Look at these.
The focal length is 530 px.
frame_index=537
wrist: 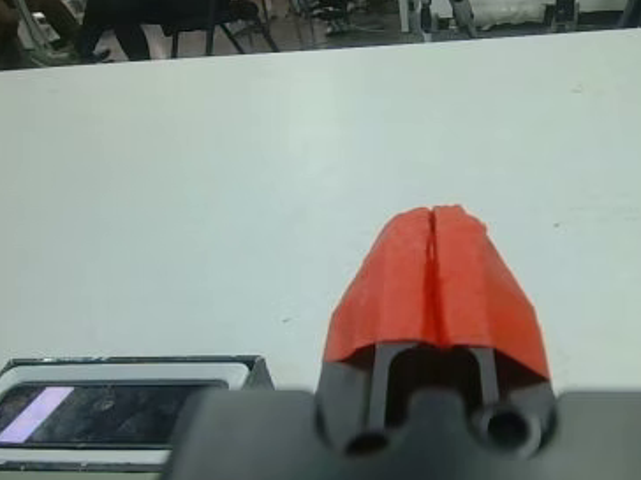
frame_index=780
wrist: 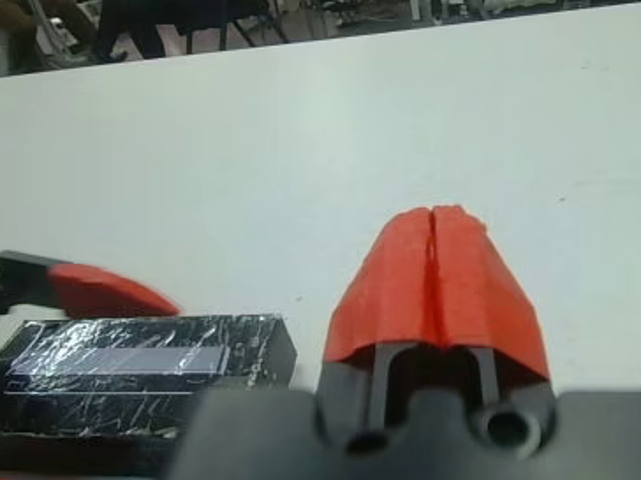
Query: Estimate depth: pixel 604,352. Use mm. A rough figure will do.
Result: 183
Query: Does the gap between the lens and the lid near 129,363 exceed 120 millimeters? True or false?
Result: true
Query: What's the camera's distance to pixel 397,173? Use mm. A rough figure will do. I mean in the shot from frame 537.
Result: 360
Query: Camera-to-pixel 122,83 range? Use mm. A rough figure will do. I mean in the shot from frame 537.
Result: 704
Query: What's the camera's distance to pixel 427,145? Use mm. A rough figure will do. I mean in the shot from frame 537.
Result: 391
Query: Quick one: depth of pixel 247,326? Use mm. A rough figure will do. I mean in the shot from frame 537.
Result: 252
